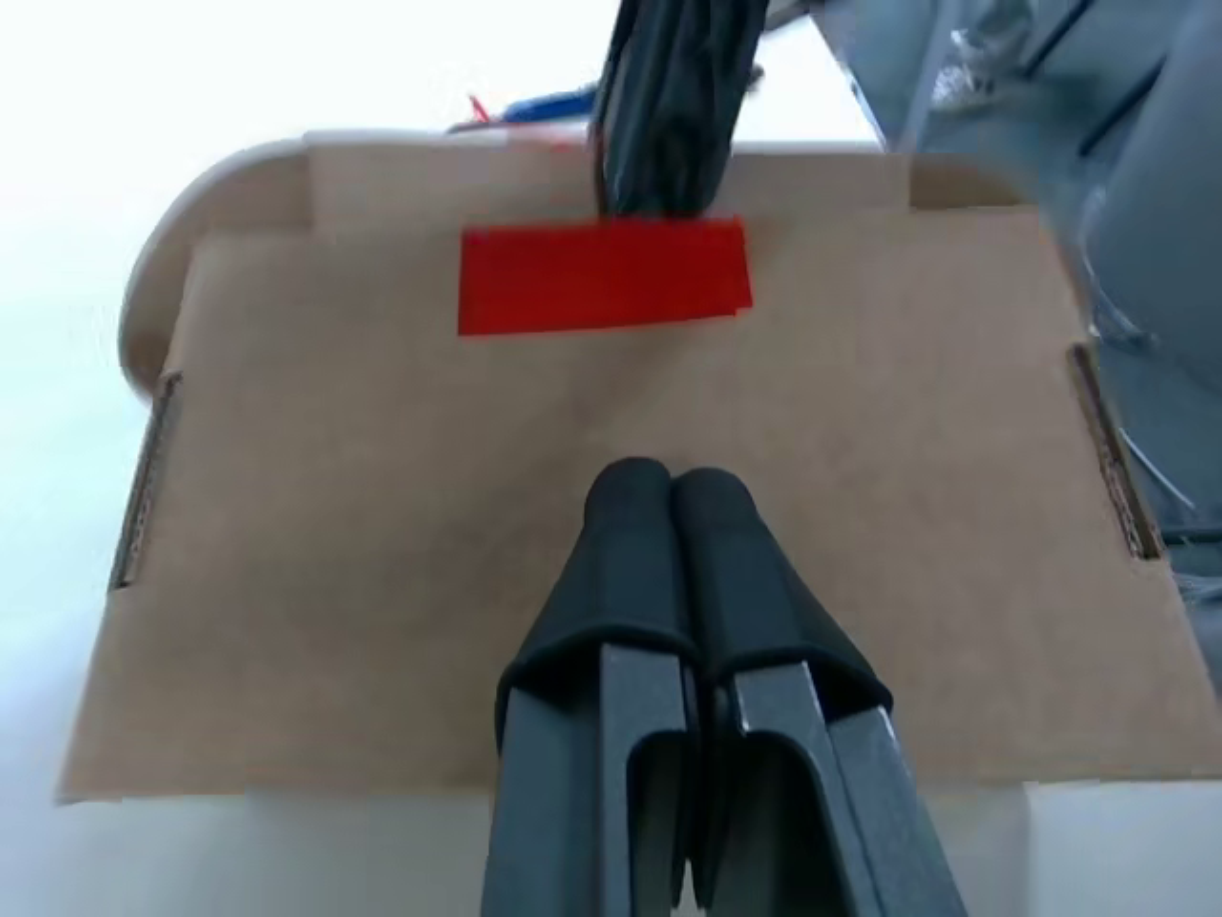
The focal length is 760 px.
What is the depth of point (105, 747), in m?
0.091
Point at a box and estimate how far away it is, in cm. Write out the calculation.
Position in the image: (363, 478)
Opposite edges: (138, 468), (1118, 451)
Size in pixels = √((1118 - 138)² + (468 - 451)²) = 980 px
Physical size ≈ 14.6 cm
Distance = focal length × physical size / size in pixels = 760 × 14.6 / 980 = 11.3 cm
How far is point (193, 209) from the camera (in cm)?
15.6
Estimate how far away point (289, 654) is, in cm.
9.5
